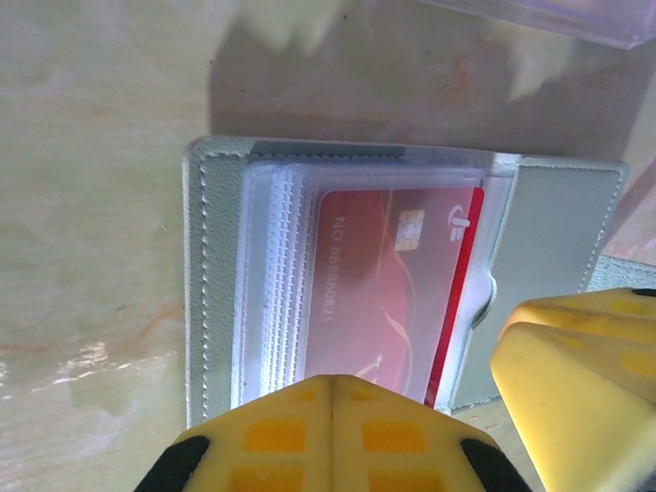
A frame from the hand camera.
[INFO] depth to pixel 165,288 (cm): 9
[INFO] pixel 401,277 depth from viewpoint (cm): 11
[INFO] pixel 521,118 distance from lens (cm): 13
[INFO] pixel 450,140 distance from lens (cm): 12
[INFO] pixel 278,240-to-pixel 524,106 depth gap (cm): 4
